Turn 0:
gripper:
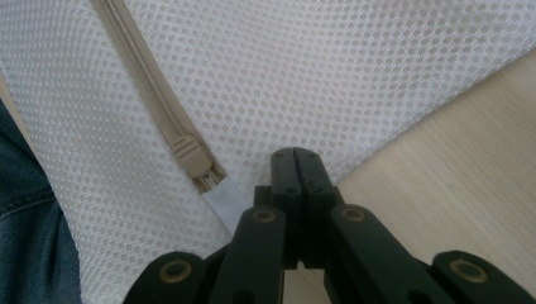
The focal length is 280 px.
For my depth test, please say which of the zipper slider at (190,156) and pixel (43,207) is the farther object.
pixel (43,207)
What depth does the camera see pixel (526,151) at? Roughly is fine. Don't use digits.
one hundred fourteen millimetres
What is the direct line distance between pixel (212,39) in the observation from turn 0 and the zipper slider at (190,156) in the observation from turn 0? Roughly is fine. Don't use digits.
forty-six millimetres
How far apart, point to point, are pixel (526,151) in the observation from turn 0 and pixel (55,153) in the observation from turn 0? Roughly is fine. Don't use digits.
two hundred millimetres
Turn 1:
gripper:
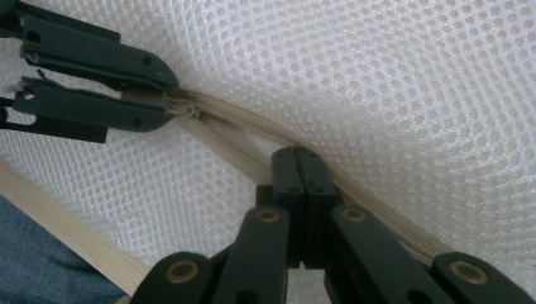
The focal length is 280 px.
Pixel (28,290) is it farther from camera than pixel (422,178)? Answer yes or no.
yes
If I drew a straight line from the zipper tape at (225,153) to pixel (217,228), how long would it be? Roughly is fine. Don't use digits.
thirty millimetres
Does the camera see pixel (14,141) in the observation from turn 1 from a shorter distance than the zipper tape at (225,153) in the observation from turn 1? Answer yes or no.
no
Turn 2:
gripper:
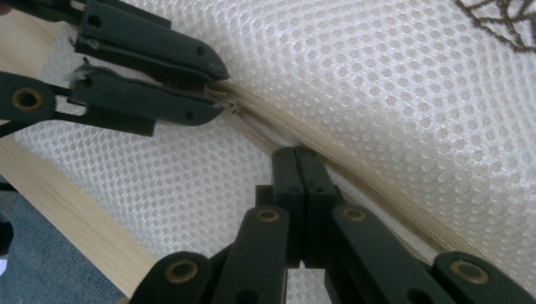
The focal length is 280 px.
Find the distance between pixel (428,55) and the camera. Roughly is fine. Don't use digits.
ninety-one millimetres
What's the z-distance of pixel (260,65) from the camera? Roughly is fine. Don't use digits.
ninety-three millimetres
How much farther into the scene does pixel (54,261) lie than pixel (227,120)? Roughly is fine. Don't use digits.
eighty-two millimetres
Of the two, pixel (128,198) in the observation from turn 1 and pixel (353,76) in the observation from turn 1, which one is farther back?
pixel (128,198) in the observation from turn 1
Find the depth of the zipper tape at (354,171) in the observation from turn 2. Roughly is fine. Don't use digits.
ninety-three millimetres
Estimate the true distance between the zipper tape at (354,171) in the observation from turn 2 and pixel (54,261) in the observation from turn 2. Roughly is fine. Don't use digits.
two hundred four millimetres
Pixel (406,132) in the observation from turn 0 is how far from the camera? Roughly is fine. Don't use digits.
one hundred twenty millimetres
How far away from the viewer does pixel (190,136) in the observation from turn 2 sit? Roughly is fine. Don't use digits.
one hundred one millimetres
